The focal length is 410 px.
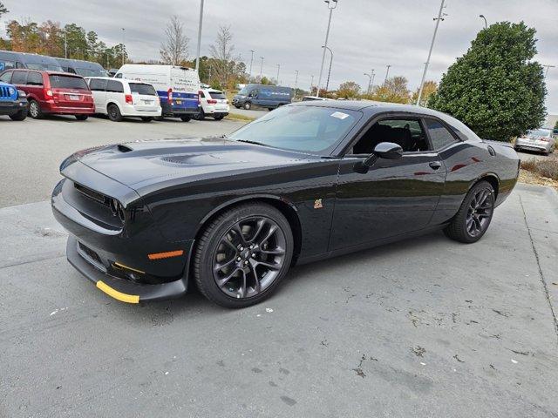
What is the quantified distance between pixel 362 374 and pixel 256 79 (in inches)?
3125

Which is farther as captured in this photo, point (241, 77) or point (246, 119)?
point (241, 77)

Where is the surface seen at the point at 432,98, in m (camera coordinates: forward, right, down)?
(12.70, 4.76, -3.41)

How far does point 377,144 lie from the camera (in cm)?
357

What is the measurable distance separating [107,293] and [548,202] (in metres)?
8.20

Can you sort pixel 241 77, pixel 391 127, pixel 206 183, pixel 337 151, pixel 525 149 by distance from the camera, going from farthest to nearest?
pixel 241 77 → pixel 525 149 → pixel 391 127 → pixel 337 151 → pixel 206 183

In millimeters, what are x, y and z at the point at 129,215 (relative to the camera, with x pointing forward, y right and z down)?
(2305, -839, 37)

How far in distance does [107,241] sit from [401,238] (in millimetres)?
2682

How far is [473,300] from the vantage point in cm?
336

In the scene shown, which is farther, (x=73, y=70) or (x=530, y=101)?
(x=73, y=70)

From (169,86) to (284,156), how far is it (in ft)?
52.4

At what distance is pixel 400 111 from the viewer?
387 cm

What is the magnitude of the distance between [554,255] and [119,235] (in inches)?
186

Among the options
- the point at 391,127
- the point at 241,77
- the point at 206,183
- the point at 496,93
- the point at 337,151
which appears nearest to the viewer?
the point at 206,183

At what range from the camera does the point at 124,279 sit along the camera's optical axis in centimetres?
259

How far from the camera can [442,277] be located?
3.77 meters

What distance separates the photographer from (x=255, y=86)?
3306cm

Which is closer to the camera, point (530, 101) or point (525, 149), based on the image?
point (530, 101)

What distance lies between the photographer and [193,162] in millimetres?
2775

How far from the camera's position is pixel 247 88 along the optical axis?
33219mm

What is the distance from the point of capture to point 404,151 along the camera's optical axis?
3797mm

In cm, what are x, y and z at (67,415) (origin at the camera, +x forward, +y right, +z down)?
(185, -95, 93)

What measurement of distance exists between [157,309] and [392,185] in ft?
7.05
